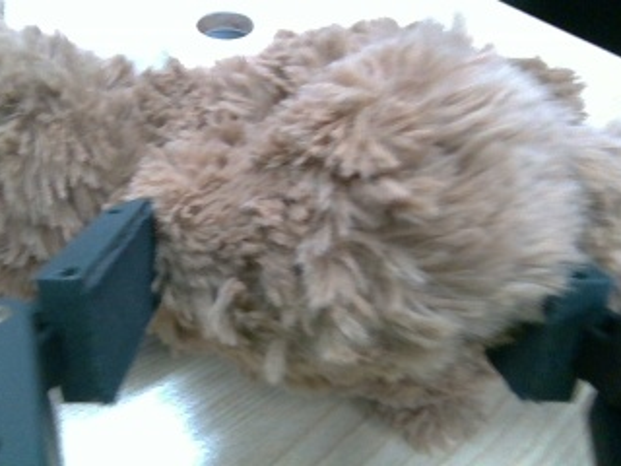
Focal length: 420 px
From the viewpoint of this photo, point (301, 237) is 8 centimetres away.
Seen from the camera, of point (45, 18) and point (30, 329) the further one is point (45, 18).
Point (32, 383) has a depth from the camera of 5 centimetres.
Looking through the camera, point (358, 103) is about 8 centimetres away.
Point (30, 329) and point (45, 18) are 38 centimetres apart.
